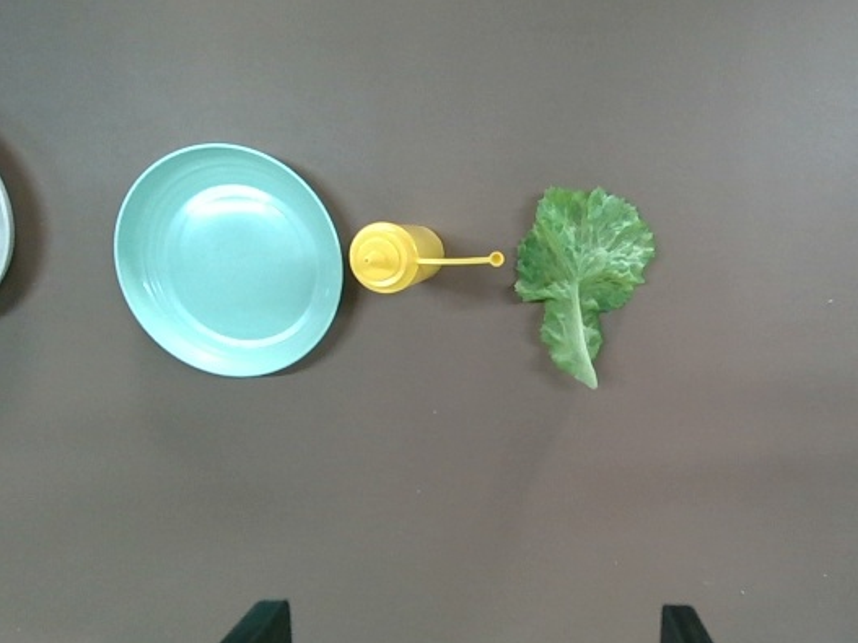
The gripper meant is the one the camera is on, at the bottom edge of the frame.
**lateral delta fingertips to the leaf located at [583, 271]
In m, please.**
About 0.067 meters to the right.

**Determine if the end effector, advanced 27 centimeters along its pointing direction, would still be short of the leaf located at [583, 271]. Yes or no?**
Yes

